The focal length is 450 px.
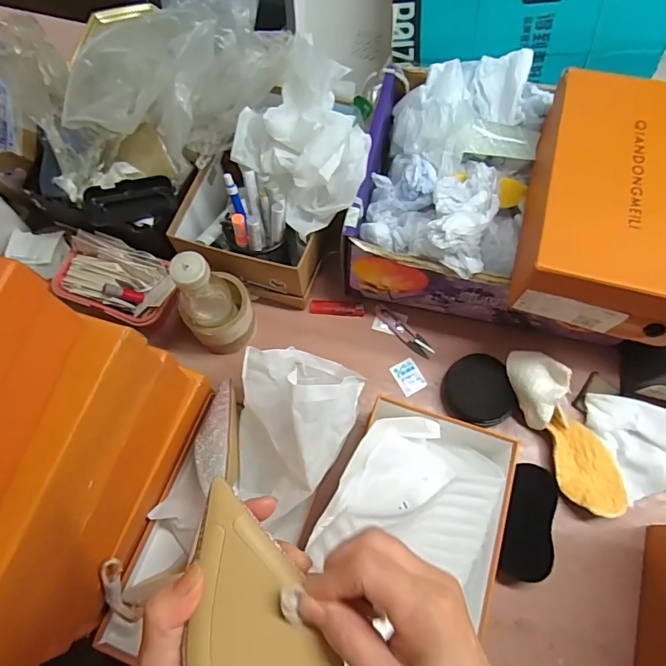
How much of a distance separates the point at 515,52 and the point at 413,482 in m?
0.55

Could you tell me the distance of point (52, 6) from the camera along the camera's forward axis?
1387 millimetres

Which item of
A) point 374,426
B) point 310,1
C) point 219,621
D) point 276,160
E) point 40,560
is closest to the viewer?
point 219,621

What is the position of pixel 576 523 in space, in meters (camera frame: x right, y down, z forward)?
(0.299, 0.234, 0.549)

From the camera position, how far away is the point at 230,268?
0.62 meters

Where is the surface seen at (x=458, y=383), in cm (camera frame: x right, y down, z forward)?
(16.3, 6.5, 58.0)

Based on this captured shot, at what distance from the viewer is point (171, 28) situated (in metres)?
0.52

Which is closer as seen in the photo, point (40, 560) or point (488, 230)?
point (40, 560)

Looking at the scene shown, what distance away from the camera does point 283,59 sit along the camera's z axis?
554mm

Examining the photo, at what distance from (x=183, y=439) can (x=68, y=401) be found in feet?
0.64

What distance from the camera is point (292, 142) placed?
1.777 ft

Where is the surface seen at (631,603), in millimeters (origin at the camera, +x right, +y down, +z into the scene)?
(342, 310, 513)

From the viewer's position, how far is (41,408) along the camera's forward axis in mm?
334

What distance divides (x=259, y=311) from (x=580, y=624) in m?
0.55

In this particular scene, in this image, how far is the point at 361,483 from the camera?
457 mm

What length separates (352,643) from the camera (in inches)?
8.72

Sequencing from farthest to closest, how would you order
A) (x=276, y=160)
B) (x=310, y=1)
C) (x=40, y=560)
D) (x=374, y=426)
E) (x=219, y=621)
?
(x=310, y=1)
(x=276, y=160)
(x=374, y=426)
(x=40, y=560)
(x=219, y=621)

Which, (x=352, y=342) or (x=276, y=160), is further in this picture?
(x=352, y=342)

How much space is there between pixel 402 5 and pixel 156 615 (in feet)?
2.29

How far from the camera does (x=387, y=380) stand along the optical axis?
62.6 centimetres

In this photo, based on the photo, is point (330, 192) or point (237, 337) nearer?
point (330, 192)

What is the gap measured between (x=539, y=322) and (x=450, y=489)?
0.971 ft

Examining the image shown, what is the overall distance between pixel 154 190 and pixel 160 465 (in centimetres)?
35.0
